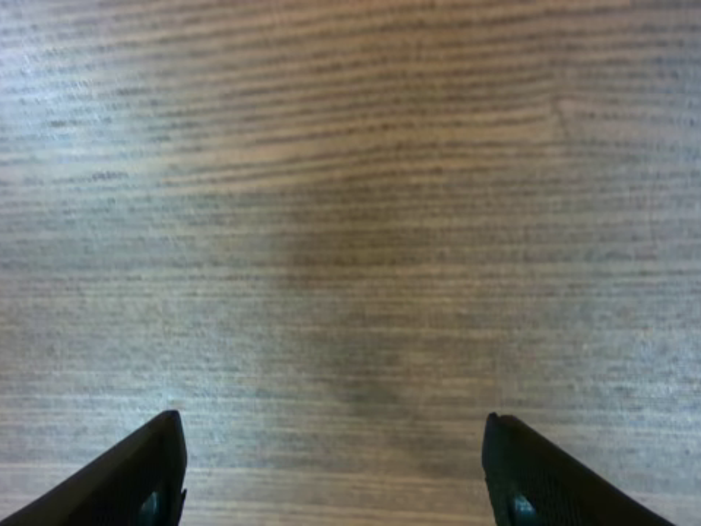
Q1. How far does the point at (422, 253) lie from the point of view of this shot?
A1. 119 millimetres.

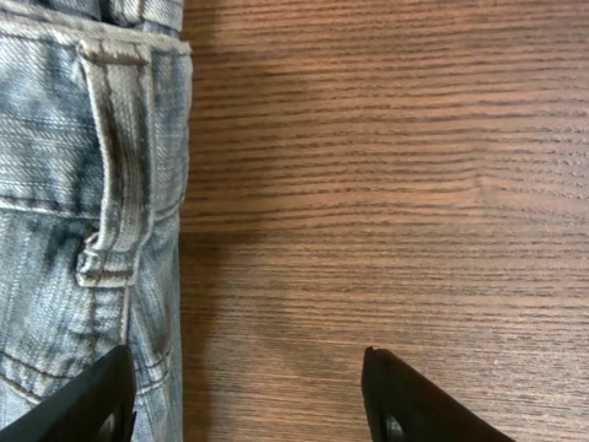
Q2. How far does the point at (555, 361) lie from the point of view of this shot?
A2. 136 millimetres.

